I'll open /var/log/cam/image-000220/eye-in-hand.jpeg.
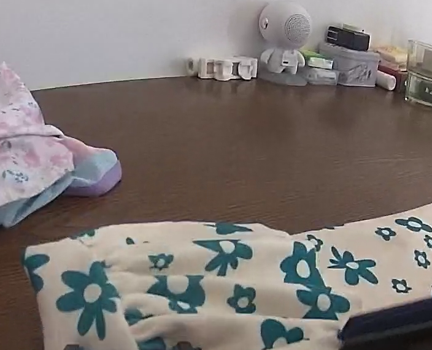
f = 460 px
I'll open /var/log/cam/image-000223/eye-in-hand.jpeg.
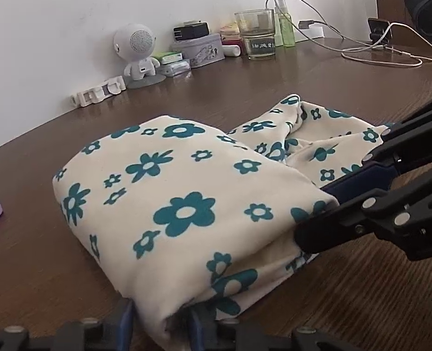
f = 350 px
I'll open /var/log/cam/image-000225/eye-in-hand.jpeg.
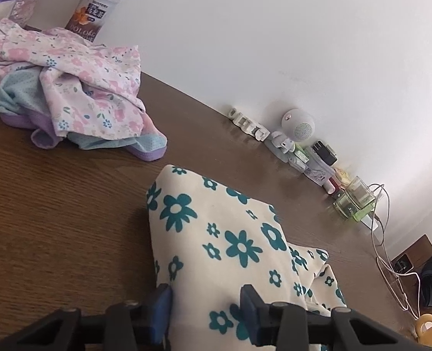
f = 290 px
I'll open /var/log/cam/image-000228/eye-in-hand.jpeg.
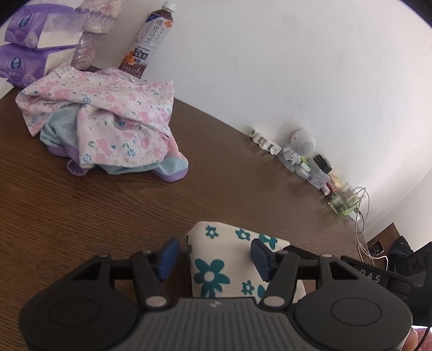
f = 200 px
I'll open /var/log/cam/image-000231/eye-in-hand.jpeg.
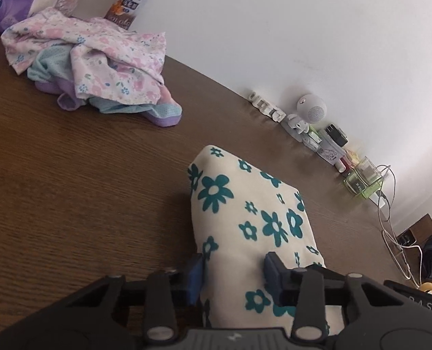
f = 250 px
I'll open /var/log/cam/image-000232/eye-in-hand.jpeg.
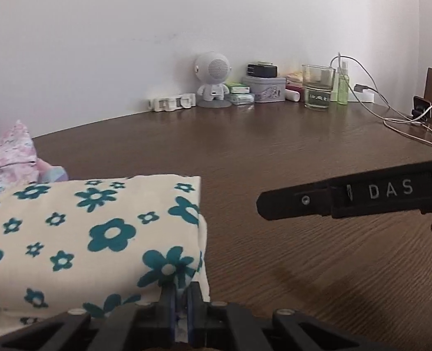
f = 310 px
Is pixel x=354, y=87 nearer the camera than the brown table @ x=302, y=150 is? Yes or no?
no
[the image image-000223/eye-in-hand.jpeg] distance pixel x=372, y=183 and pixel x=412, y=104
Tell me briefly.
Straight line: 299 mm.
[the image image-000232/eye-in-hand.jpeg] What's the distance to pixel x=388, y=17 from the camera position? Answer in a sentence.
It's about 1065 mm away.
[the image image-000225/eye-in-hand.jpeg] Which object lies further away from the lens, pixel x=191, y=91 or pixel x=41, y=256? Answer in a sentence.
The more distant is pixel x=191, y=91.
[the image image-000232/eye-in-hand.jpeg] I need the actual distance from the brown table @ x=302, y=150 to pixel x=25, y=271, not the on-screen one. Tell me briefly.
Just about 405 mm.
